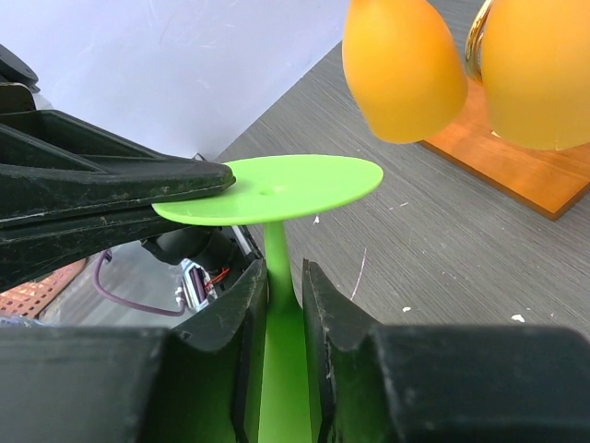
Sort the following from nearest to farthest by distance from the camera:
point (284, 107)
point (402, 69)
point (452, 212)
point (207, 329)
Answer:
point (207, 329), point (402, 69), point (452, 212), point (284, 107)

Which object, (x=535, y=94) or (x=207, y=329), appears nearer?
(x=207, y=329)

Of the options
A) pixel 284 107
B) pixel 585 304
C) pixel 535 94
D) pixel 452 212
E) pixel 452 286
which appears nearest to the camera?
pixel 535 94

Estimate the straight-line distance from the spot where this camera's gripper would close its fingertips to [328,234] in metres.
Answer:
0.366

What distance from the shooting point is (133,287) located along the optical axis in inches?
27.56

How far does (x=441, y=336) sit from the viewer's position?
33mm

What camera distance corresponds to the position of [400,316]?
40.3 centimetres

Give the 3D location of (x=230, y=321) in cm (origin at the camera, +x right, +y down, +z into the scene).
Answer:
(-1.4, 2.2, 8.5)

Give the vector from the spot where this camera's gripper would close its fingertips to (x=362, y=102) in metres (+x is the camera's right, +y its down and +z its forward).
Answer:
(0.057, -0.111, 0.124)

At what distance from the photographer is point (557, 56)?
0.182m

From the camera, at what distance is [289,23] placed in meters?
0.722

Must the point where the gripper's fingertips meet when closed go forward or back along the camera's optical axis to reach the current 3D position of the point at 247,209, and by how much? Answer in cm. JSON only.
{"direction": "back", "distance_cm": 4.5}

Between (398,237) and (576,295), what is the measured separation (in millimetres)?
183

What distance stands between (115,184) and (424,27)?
0.709 ft

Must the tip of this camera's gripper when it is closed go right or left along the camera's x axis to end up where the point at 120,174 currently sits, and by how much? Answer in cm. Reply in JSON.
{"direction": "left", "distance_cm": 4.8}

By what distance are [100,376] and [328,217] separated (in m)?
0.500

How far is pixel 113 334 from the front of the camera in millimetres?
34

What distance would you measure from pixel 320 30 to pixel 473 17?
1.011 feet

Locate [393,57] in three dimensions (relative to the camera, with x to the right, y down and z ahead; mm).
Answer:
(66, -108, 232)

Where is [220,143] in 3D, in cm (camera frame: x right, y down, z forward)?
(-15.7, -18.6, 82.0)

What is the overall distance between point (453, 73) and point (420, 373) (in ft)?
0.891

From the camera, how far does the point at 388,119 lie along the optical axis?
27.1cm

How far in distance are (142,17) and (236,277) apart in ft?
1.555

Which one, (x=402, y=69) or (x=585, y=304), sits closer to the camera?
(x=402, y=69)

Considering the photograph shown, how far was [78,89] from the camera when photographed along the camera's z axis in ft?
2.108

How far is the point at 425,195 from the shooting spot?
18.04 inches

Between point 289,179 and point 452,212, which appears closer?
point 289,179
